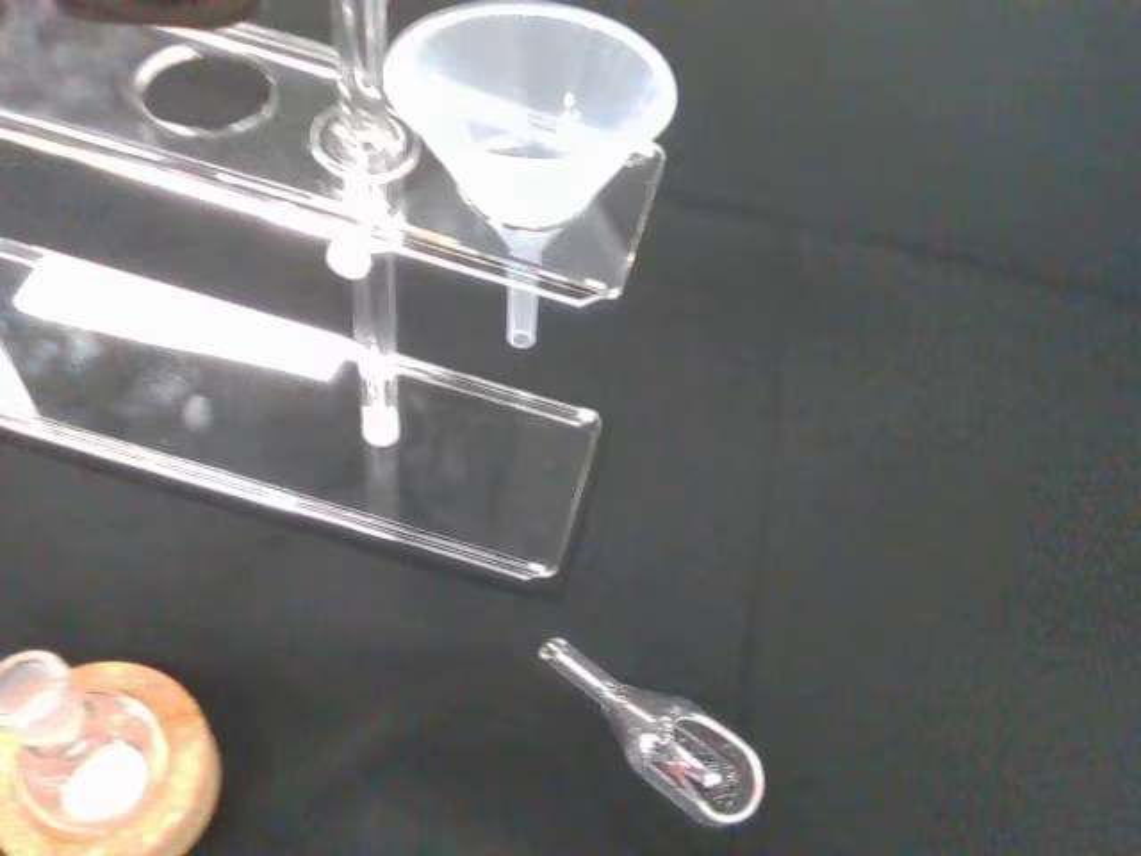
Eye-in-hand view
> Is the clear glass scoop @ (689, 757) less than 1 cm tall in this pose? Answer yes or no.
no
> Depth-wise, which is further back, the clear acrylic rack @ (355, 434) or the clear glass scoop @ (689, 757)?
Between the clear acrylic rack @ (355, 434) and the clear glass scoop @ (689, 757), the greater distance from the camera belongs to the clear acrylic rack.
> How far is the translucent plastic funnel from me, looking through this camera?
Along the camera's viewing axis, the translucent plastic funnel is 36.0 cm out.
